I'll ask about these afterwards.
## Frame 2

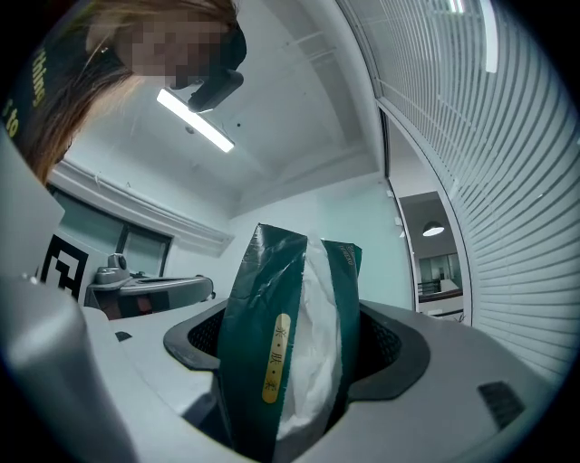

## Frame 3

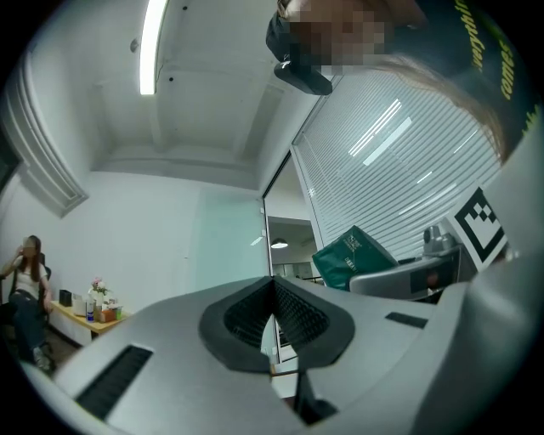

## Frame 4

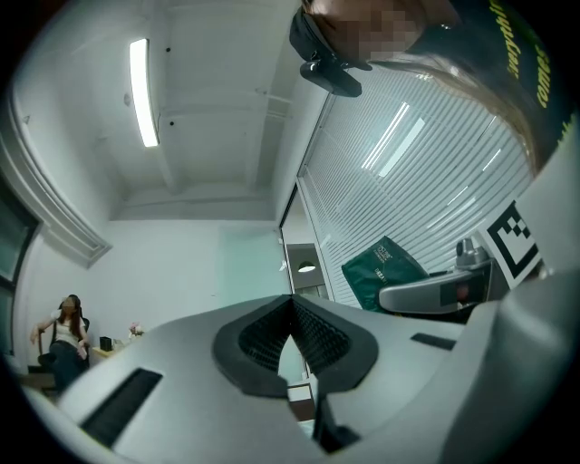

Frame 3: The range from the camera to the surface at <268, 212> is 2.07 metres.
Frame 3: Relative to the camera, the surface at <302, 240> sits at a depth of 4.58 metres.
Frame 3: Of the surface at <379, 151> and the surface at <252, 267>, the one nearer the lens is the surface at <379, 151>.
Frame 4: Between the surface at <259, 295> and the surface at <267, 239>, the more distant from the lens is the surface at <267, 239>.
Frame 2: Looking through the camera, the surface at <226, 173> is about 2.75 metres away.
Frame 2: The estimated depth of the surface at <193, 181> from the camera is 2.42 metres.
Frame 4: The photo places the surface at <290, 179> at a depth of 1.67 metres.
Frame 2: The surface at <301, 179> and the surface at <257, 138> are 1.08 metres apart.
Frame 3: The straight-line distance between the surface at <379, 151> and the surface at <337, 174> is 0.28 metres.
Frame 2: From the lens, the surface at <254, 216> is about 2.64 metres away.
